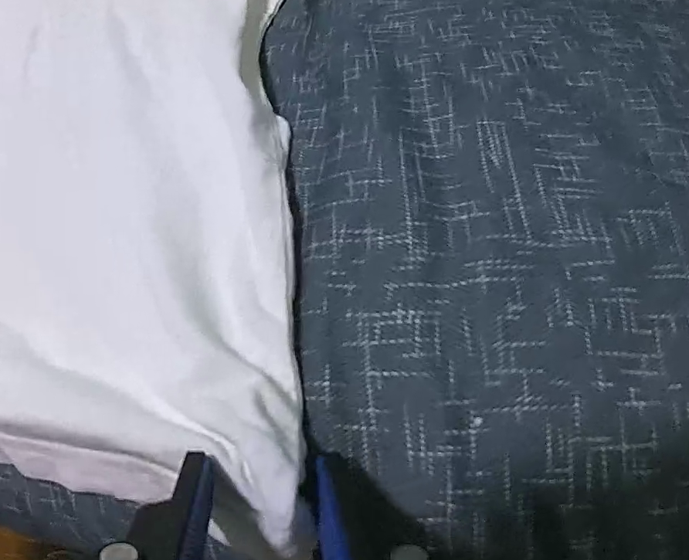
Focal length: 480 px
i need the depth for the surface at (x=527, y=167) -> 146 millimeters.
I want to know how far the surface at (x=256, y=241) is from the camera. -> 153 millimeters.
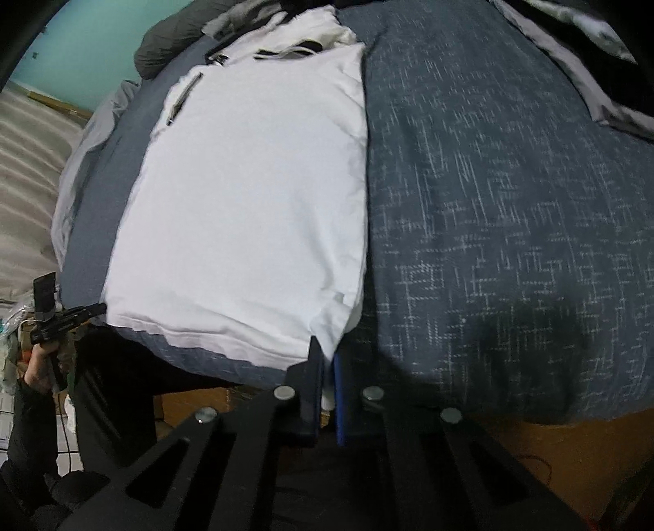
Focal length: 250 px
i need the depth for the surface at (x=245, y=271) -> 182 millimeters.
I want to know how far the surface at (x=378, y=106) is from the camera. -> 174 millimeters.
